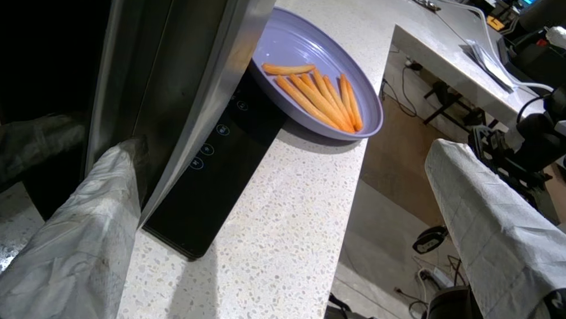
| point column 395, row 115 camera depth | 2.23 metres |
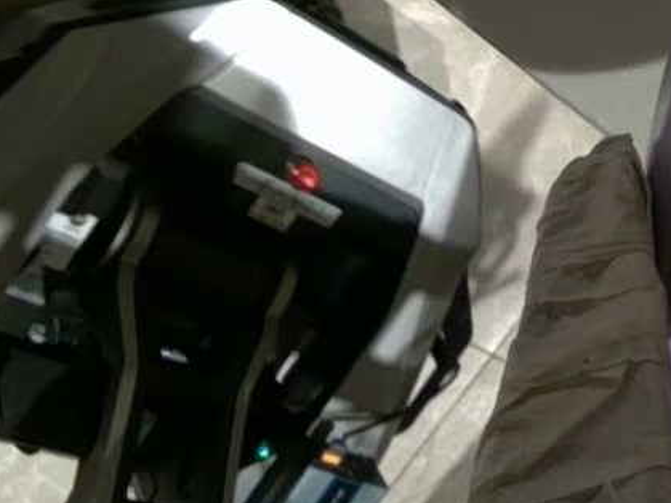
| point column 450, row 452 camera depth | 1.45 metres |
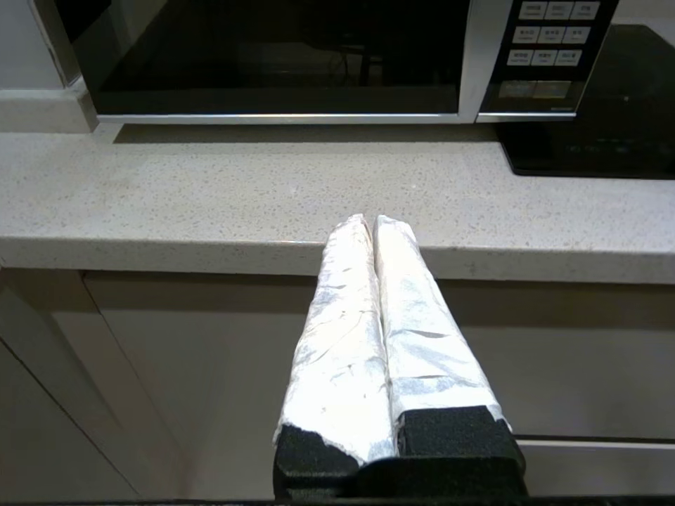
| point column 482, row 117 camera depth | 0.46 metres |
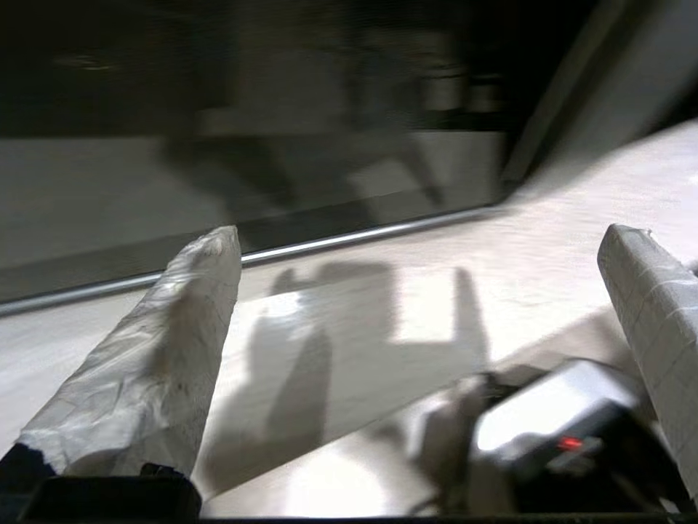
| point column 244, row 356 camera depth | 0.27 metres |
